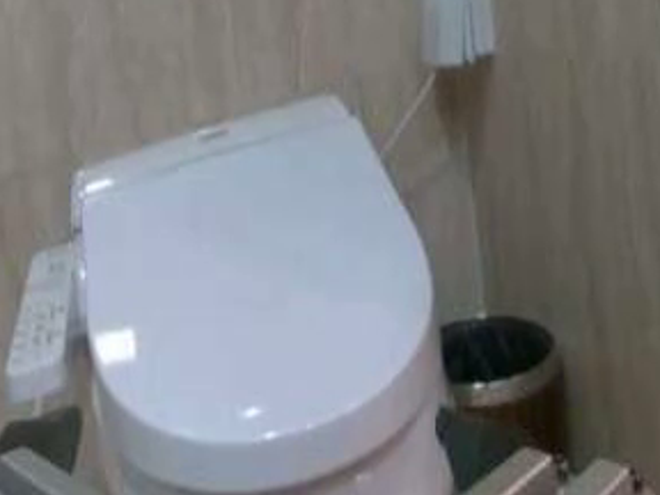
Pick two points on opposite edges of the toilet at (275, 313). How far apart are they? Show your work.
Actual size ≈ 34.2 cm
Edge pixels: (88, 336), (432, 295)
Size in pixels = sqrt((432 - 88)^2 + (336 - 295)^2) = 346 px
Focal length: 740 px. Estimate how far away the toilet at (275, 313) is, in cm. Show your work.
Distance = focal length * actual size / size in pixels = 740 * 34.2 / 346 = 73.1 cm
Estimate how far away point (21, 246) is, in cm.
122.7
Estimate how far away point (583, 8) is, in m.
0.932
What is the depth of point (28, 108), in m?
1.216
